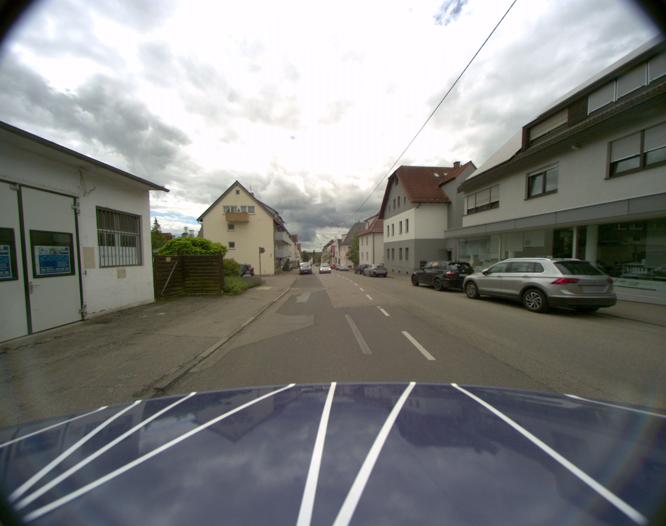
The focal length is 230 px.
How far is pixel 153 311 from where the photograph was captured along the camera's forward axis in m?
8.13

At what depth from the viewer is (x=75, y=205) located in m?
6.03

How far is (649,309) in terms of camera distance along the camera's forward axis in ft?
24.2

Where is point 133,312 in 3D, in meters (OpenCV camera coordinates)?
(-6.71, 1.57, 7.81)

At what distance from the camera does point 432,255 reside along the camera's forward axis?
24988 mm

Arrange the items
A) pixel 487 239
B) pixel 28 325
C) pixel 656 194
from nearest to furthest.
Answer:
pixel 28 325 → pixel 656 194 → pixel 487 239

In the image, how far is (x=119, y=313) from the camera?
7.45 m

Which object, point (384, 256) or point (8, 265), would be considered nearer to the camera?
point (8, 265)

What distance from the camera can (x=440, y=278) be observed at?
12.1 meters

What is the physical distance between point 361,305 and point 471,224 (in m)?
13.1

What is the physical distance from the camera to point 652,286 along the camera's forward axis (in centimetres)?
800

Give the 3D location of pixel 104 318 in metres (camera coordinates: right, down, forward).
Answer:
(-6.75, 1.54, 6.86)

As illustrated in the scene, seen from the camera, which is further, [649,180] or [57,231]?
[649,180]

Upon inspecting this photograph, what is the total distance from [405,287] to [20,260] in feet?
48.4

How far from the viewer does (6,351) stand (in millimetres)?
4611

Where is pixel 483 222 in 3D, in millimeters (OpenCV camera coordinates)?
(10139, -2942, 15865)

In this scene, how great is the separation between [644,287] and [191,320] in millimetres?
15078

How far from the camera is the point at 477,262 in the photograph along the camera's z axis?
1805cm

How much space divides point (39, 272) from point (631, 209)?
639 inches

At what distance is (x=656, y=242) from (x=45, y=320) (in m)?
17.6

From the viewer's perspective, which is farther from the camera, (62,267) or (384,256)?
(384,256)

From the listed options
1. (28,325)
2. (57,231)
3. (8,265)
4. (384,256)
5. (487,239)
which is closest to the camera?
(8,265)

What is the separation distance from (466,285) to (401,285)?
20.5 ft
